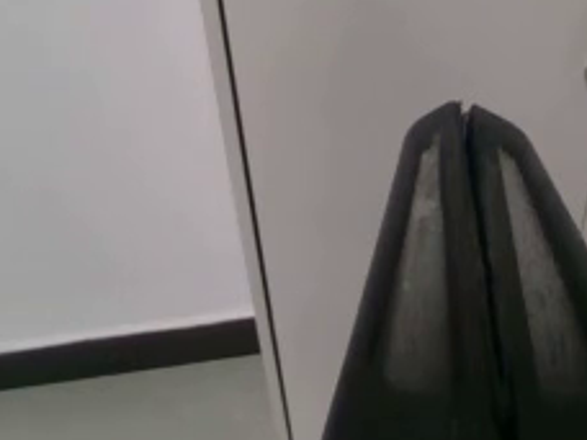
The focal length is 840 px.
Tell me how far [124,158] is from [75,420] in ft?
1.249

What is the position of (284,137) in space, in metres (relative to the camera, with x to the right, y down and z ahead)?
(-0.004, -0.050, 0.517)

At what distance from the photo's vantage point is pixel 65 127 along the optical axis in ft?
2.822

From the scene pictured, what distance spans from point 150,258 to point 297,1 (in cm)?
60.1

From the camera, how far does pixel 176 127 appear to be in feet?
2.870

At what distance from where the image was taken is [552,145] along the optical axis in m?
0.559

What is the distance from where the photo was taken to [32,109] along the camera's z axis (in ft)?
2.762

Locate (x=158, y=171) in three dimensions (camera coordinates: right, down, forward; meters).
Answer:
(-0.139, -0.052, 0.913)

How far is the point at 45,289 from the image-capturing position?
1.025 meters

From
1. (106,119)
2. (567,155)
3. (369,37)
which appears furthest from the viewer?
(106,119)

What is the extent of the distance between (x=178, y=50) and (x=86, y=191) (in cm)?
20.5

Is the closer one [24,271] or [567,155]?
[567,155]

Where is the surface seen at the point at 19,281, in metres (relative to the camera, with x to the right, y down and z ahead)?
(-0.307, 0.069, 1.010)

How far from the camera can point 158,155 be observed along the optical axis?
2.946 feet

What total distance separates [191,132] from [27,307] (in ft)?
1.069

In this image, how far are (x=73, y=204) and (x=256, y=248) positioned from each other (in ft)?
1.358

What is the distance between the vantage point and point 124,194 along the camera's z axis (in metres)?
0.932

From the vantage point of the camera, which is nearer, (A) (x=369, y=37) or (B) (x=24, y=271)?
(A) (x=369, y=37)

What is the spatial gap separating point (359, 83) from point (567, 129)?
0.510 feet

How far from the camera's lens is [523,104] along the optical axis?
0.527 metres

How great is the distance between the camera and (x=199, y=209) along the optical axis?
96.0 centimetres

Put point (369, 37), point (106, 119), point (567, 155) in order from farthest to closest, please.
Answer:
point (106, 119) → point (567, 155) → point (369, 37)
